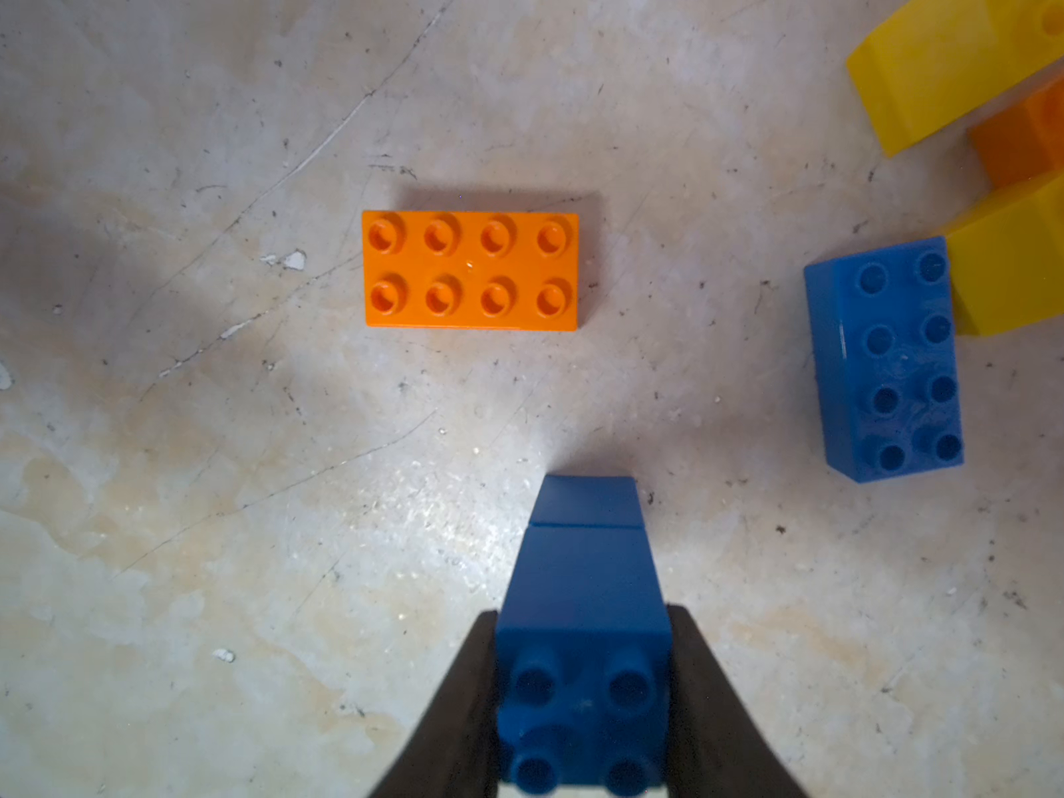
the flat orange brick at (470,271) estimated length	6.5 centimeters
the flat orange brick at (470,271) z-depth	13.4 centimeters
